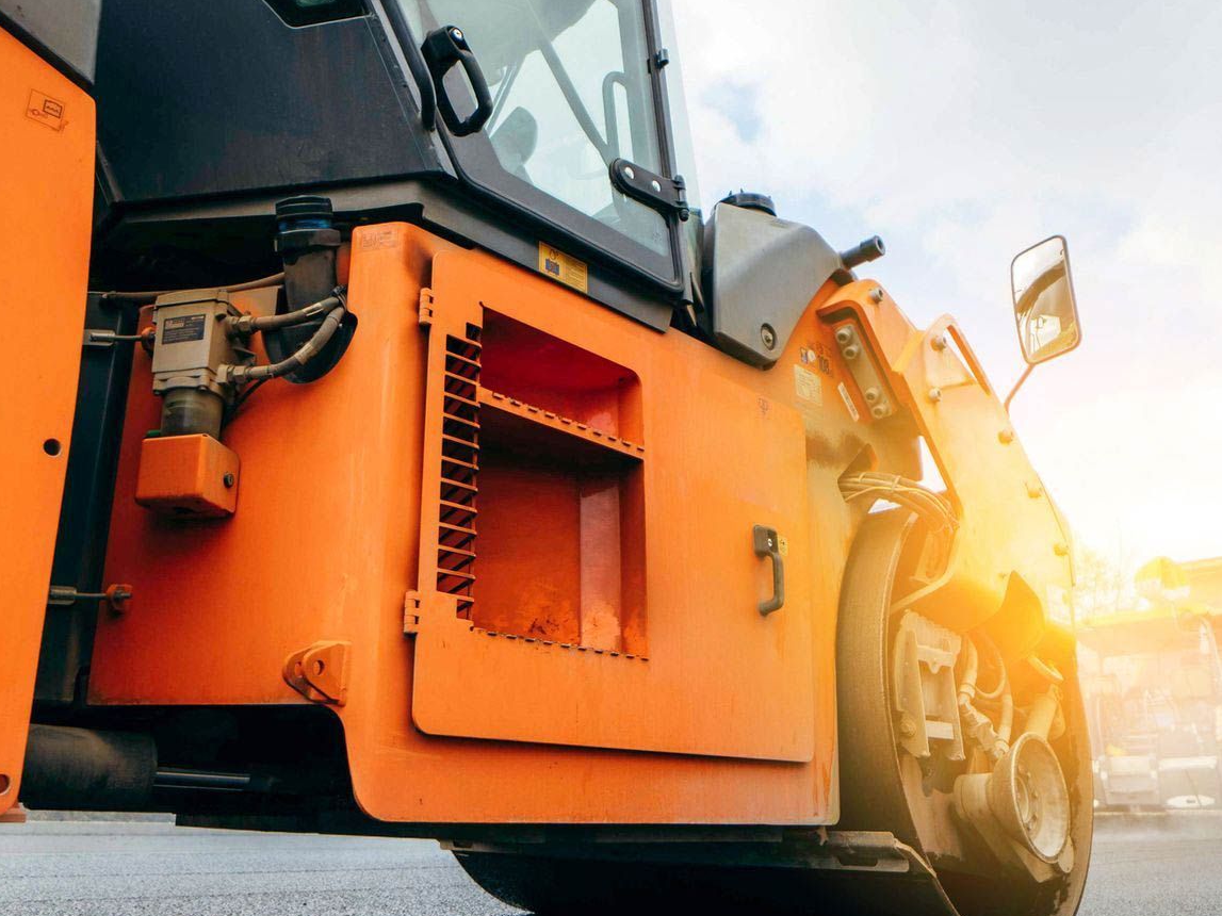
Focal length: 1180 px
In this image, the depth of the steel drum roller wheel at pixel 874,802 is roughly 2.59 metres.
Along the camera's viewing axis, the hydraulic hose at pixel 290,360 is 1.77 metres out.
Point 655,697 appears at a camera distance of 2.08 metres.
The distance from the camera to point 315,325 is 1.80 metres.
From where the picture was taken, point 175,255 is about 1.99 metres away.
